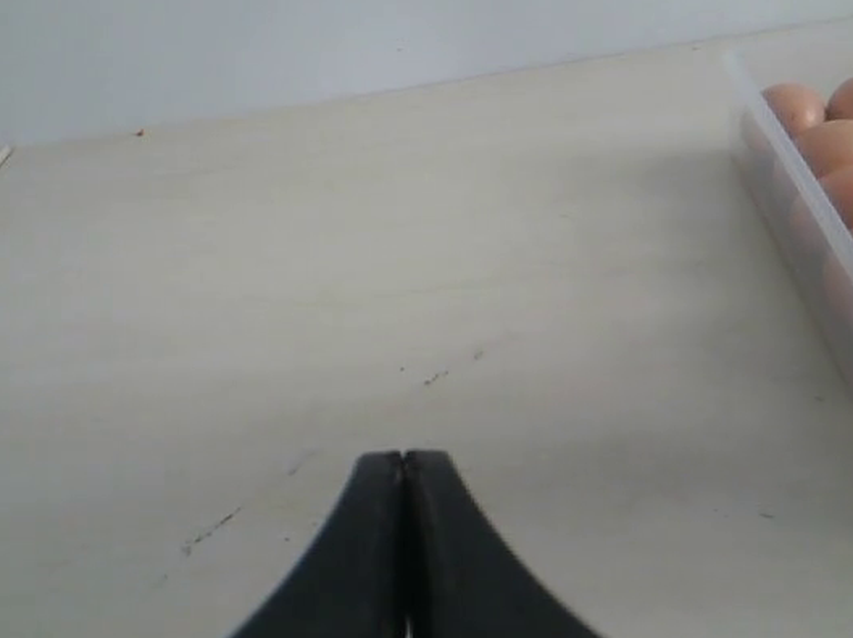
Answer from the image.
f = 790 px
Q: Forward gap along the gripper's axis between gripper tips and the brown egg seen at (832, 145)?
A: 29.2cm
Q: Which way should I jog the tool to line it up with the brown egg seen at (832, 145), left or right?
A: right
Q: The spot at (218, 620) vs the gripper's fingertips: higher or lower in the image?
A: lower
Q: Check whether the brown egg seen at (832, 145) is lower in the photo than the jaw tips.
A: no
